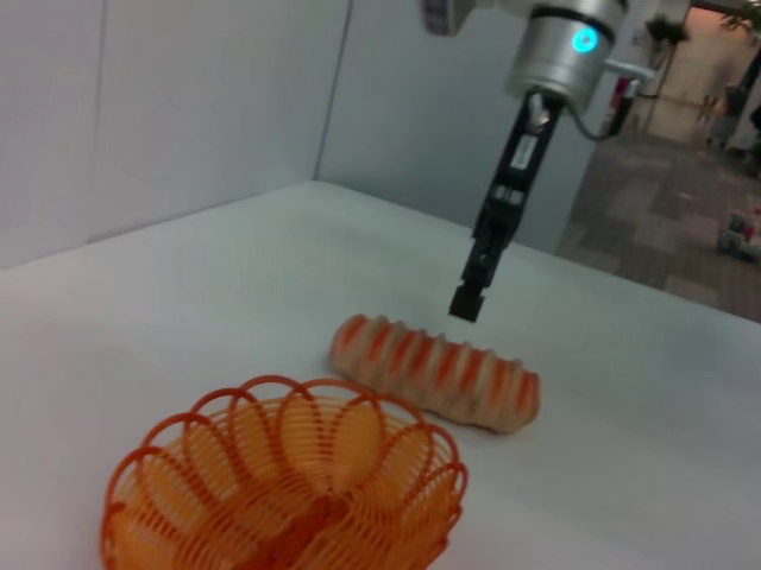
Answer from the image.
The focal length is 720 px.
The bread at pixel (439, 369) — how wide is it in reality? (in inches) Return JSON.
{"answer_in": 1.9}
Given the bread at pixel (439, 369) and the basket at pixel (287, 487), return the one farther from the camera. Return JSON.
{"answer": "bread"}
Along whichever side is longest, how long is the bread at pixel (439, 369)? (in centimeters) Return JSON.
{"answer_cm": 13.4}
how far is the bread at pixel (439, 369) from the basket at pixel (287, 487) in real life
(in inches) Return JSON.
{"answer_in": 5.4}
